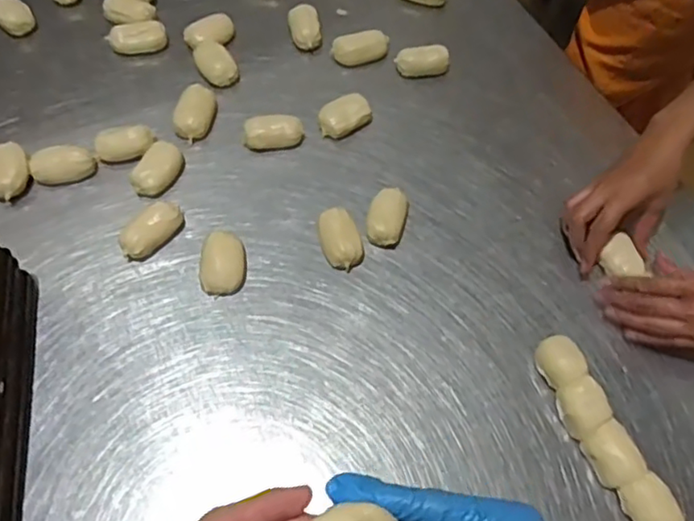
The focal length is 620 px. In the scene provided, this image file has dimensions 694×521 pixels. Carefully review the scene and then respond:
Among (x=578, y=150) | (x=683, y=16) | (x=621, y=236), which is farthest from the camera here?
(x=683, y=16)

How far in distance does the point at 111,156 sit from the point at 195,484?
0.36 metres

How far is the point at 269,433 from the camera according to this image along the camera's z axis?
570 millimetres

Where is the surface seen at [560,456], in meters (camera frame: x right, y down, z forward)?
(0.195, 0.179, 0.561)

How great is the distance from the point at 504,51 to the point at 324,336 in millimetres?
464

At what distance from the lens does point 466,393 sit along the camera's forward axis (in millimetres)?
588

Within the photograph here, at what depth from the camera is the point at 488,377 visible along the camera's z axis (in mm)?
599

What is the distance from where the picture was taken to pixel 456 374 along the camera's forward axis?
0.60m

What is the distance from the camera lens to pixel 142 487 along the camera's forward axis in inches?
21.39

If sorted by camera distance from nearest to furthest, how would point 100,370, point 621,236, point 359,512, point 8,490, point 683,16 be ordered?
point 359,512
point 8,490
point 100,370
point 621,236
point 683,16

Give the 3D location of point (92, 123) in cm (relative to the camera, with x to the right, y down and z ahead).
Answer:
(-28.8, -15.6, 71.7)

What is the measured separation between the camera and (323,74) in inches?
30.28

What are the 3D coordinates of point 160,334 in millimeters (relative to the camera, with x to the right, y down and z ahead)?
(-179, 71, 607)

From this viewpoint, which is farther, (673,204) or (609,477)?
(673,204)

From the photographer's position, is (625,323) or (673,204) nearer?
(625,323)

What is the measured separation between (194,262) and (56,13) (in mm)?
431

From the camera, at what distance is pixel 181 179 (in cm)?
68.8

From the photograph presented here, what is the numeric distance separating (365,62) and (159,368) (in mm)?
441

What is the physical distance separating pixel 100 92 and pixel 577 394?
629 mm

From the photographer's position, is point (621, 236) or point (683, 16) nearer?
point (621, 236)

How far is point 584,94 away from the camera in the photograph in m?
0.81

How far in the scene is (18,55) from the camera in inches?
30.89

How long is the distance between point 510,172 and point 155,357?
17.26 inches
